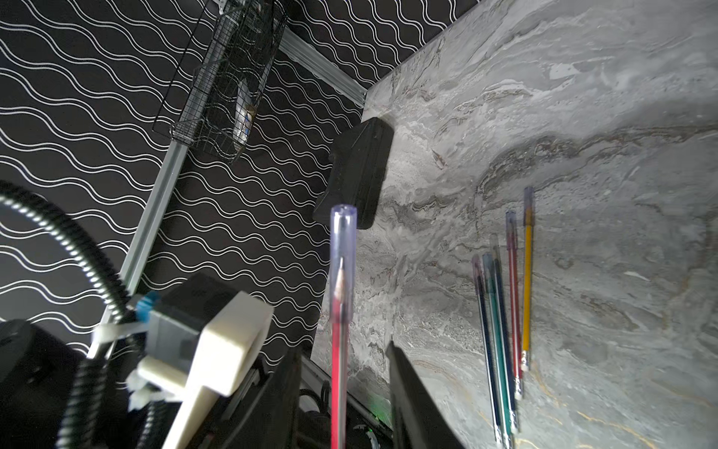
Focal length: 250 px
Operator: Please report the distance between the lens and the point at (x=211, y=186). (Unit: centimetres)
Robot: About 56.1 cm
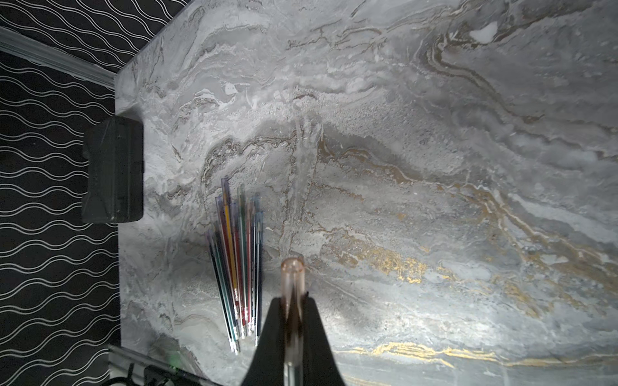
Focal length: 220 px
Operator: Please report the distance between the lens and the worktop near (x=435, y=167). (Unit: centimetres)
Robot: About 22.9 cm
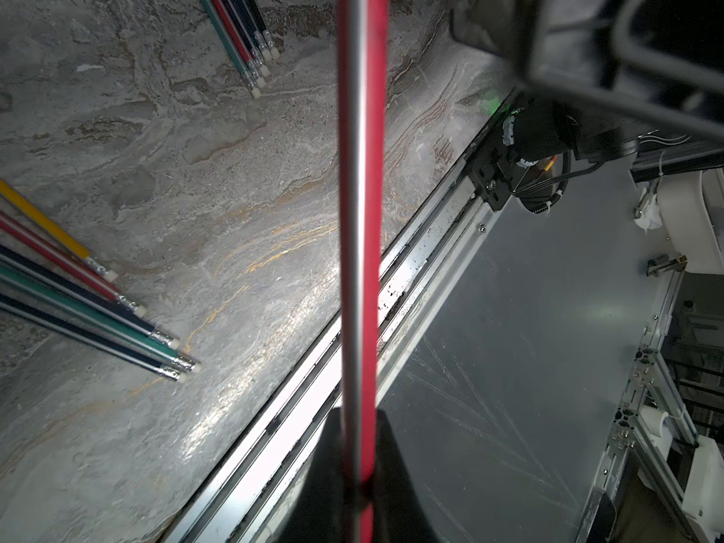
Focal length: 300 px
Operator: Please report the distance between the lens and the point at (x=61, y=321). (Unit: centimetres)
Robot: About 18.6 cm
